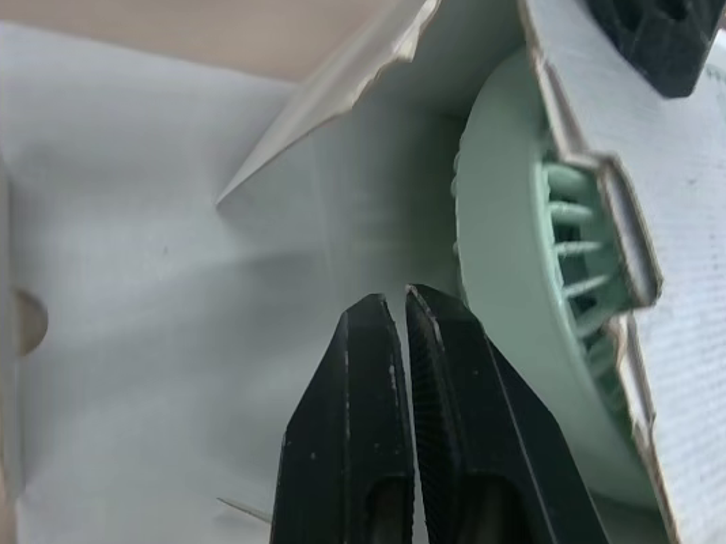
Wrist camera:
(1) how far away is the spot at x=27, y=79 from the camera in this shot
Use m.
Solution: About 0.122 meters.
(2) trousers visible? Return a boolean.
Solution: False
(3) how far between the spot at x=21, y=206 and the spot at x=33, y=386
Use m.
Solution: About 0.039 meters.
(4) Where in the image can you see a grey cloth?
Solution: No grey cloth in this image.
